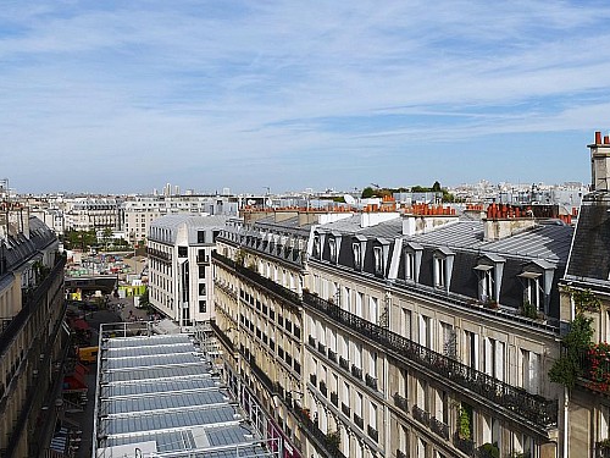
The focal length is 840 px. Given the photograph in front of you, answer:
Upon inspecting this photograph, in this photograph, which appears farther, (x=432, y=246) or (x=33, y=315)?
(x=33, y=315)

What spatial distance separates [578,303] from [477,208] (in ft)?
80.7

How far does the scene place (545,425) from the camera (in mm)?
18151

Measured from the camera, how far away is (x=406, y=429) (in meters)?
25.1

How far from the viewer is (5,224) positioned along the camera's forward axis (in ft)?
126

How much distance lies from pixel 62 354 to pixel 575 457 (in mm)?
42604

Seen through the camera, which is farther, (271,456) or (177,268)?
(177,268)

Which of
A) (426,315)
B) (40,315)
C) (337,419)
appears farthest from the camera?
(40,315)

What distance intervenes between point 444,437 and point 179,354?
9.05 metres

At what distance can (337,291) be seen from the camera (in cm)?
3238

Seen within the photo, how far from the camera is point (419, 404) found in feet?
79.9

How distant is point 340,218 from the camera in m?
41.0

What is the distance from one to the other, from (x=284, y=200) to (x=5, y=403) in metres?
50.8

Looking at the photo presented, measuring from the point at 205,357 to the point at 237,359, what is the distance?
2369 cm

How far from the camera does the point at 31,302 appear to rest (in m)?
34.7

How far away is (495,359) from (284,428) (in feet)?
63.9

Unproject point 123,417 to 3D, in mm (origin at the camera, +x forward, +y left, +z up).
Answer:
(19961, 4252, -4419)

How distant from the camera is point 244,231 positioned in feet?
164

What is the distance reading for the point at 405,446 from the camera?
25406 mm

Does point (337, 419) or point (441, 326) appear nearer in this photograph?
point (441, 326)

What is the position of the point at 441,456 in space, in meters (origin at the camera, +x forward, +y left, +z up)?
(23.15, -3.76, -6.26)

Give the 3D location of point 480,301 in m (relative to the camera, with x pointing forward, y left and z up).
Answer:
(21.15, -4.42, -1.82)

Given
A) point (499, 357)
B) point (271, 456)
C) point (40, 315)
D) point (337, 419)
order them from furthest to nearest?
point (40, 315) > point (337, 419) > point (499, 357) > point (271, 456)
